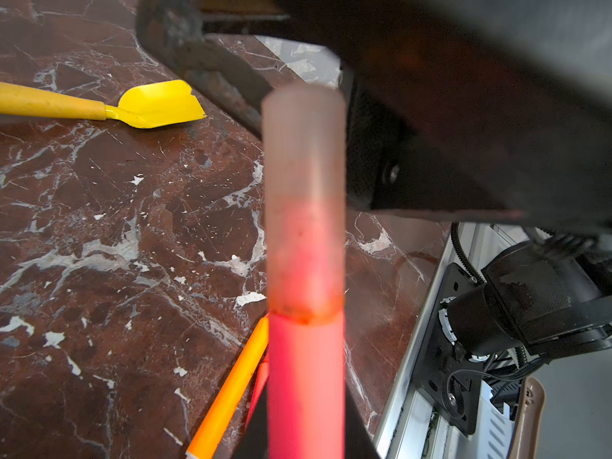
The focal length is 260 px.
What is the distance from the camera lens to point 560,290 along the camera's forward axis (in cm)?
19.8

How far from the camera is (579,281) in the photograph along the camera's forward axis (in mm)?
196

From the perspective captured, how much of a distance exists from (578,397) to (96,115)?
668 millimetres

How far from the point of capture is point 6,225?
194mm

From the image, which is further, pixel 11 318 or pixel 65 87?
pixel 65 87

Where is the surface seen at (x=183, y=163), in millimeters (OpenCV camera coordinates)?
(-140, -70, 293)

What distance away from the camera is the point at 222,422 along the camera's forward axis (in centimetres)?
17.3

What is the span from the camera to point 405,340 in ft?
0.93

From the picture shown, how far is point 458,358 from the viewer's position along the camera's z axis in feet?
0.93

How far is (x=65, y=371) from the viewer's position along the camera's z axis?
165mm

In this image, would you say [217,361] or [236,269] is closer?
[217,361]

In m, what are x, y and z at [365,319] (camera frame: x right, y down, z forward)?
(0.064, 0.090, 0.277)

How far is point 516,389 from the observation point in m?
0.31

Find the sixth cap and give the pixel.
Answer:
(303, 197)

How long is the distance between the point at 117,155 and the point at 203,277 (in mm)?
154

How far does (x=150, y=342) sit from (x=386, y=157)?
0.20 meters

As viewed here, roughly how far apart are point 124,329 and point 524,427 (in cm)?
33.6

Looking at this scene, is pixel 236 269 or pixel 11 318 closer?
pixel 11 318
